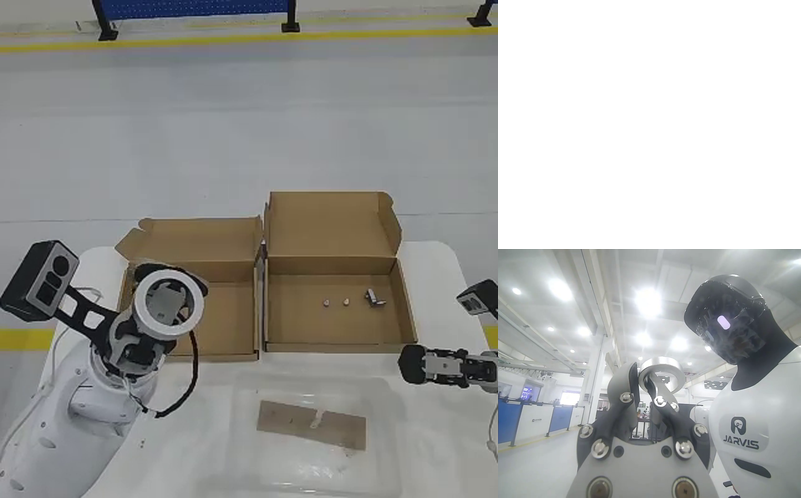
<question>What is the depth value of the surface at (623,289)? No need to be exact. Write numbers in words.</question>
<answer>Four hundred thirteen centimetres.</answer>
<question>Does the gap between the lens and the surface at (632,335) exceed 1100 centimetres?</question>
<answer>Nope.</answer>
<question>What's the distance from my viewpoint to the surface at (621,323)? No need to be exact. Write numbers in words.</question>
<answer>Five hundred fifty-five centimetres.</answer>
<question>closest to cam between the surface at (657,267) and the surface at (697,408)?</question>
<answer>The surface at (697,408).</answer>
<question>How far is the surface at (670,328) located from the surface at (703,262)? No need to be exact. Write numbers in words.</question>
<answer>Two hundred sixty-nine centimetres.</answer>
